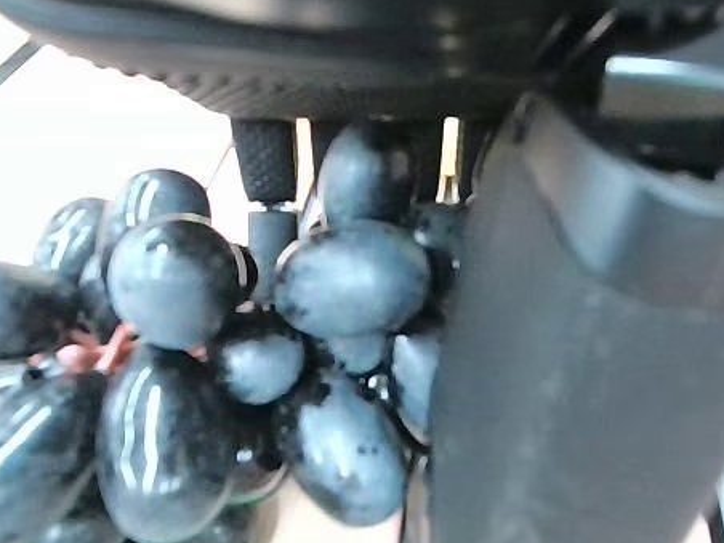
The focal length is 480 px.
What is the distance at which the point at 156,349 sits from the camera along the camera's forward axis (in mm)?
81

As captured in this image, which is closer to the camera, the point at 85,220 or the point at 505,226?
the point at 505,226

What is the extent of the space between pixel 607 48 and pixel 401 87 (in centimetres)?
2.6

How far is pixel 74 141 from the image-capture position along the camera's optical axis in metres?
0.276

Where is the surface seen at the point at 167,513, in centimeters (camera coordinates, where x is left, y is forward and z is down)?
(3.0, 7.5, 3.7)

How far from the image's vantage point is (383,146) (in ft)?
0.292

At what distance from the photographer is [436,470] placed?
0.256 ft

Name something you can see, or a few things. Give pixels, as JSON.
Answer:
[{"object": "black grapes", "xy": [178, 396]}]

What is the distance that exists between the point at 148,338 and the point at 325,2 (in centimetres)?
5.7

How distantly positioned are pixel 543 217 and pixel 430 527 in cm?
5.5

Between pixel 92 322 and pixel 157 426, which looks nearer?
pixel 157 426

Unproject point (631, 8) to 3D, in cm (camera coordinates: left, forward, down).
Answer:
(-2.8, 4.9, -2.7)

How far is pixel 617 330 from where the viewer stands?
5.4cm

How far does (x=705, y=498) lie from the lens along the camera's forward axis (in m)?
0.064

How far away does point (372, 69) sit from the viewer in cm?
6.2

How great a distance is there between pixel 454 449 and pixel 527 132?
0.048 meters

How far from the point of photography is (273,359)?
8.2 cm
